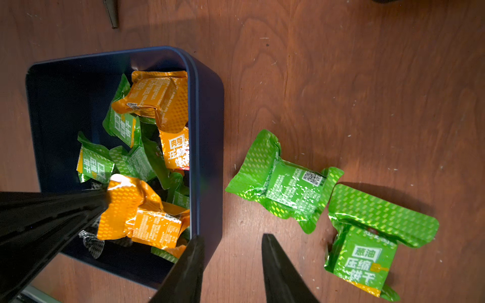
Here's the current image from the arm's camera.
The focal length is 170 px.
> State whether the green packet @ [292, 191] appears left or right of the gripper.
Right
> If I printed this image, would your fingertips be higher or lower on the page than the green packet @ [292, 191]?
Lower
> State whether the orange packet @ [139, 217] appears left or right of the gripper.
Left
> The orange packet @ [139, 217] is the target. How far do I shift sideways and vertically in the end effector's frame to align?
Left by 0.095 meters / down by 0.039 meters
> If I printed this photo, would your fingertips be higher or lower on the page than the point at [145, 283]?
Higher
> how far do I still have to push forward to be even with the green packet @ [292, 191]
0.050 meters
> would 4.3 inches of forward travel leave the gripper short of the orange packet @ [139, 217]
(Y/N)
N
